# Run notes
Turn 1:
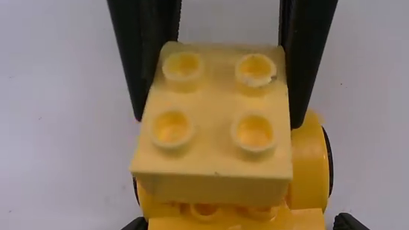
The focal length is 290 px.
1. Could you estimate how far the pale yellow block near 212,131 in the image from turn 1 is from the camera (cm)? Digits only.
6.4
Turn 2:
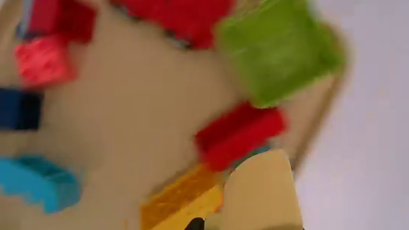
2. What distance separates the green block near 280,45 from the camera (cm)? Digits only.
20.1
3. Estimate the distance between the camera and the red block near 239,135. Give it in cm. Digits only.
19.7
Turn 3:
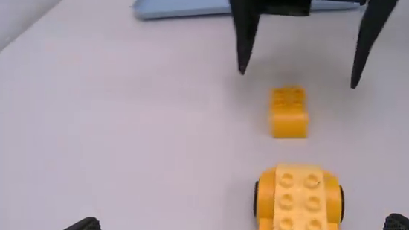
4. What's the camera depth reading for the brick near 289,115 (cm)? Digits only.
25.6
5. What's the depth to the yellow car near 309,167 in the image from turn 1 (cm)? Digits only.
8.3
